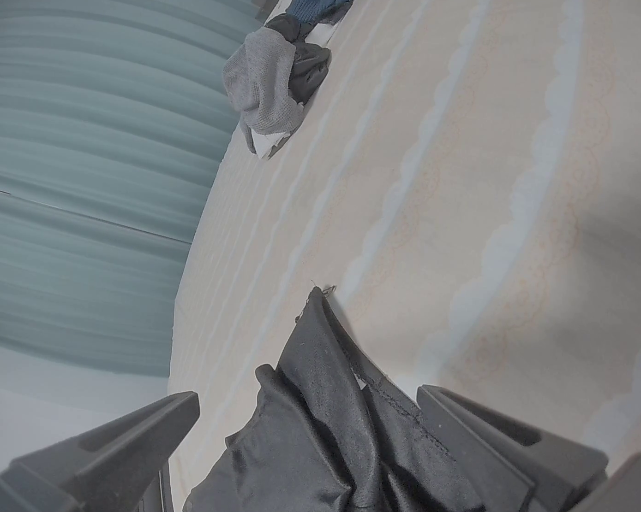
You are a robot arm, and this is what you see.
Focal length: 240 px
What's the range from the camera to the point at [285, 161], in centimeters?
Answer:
around 32.3 centimeters
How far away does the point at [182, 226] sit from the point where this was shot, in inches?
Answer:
around 57.4 inches
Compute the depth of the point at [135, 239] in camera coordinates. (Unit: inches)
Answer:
around 53.2 inches
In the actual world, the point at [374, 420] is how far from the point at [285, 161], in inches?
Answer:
around 12.4 inches
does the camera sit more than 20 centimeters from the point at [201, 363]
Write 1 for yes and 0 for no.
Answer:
1
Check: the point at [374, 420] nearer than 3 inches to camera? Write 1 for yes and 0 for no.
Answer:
0
